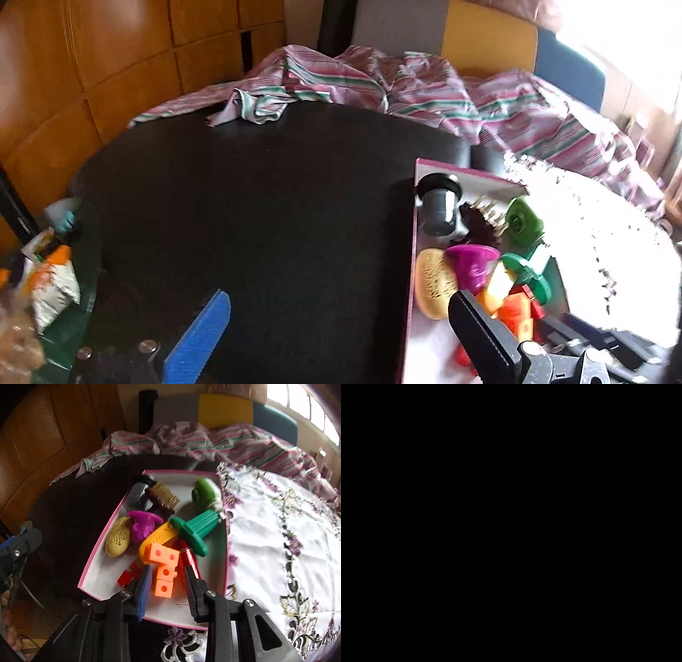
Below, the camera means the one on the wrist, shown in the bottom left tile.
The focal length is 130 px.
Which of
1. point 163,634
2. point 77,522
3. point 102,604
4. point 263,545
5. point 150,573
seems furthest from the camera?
point 77,522

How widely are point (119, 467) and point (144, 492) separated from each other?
0.33m

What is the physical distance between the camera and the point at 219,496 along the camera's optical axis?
0.658 ft

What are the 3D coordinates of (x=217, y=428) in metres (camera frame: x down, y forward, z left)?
(-0.695, 0.615, -0.328)

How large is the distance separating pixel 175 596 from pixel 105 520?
217mm

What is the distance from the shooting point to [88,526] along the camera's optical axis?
0.26m

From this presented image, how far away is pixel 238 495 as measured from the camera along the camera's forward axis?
267 mm

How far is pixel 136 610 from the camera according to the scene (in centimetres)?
6.6

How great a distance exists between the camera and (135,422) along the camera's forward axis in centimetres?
100.5

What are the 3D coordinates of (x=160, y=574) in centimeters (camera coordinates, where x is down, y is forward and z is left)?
(4.1, 12.7, 0.7)

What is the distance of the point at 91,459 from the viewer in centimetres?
51.6

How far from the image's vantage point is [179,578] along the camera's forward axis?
16.9 centimetres

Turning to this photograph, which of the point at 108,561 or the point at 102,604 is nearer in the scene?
the point at 102,604

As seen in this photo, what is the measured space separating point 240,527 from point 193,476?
0.530 feet

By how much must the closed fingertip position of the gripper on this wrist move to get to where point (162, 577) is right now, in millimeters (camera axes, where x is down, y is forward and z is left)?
(7, -3, 7)

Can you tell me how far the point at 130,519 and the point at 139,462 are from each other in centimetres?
32.9

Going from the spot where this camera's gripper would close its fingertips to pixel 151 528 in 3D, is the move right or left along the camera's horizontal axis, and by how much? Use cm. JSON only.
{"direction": "left", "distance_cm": 2.6}

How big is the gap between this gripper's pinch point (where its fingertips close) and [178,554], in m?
0.02

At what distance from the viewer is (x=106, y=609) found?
0.07 metres

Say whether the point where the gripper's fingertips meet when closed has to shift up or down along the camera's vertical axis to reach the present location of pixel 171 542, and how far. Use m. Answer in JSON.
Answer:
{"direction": "up", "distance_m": 0.023}

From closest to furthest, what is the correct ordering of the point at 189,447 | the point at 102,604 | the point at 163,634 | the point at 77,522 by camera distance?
1. the point at 102,604
2. the point at 163,634
3. the point at 77,522
4. the point at 189,447

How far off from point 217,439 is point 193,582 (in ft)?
2.35

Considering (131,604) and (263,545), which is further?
(263,545)

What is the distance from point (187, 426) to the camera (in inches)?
23.89

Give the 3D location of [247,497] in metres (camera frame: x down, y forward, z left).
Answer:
(-0.086, 0.263, -0.192)

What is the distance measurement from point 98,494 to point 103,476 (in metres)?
0.12
